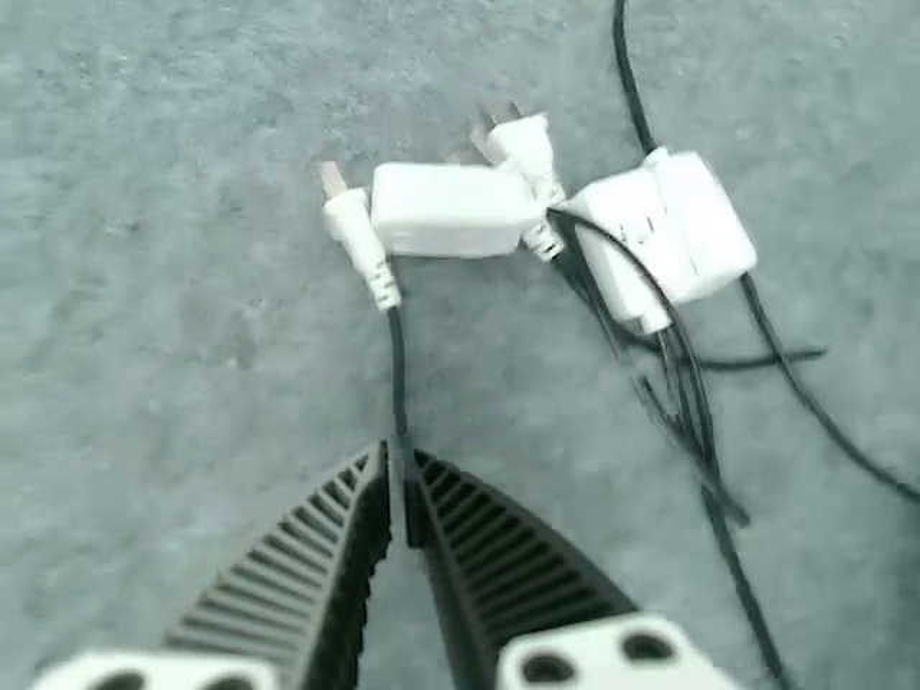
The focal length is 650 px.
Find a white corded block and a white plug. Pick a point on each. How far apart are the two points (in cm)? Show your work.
White corded block: pixel (470, 212), depth ≈ 17.5 cm
White plug: pixel (347, 214), depth ≈ 17.5 cm
Offset in the image plane ≈ 3.3 cm
Depth offset = 17.5 − 17.5 = 0.0 cm
Distance = √(offset in the image plane² + depth offset²) = √(3.3² + 0.0²) = 3.3 cm
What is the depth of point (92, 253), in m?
0.167
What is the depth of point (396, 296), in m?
0.179
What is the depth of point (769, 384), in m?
0.204
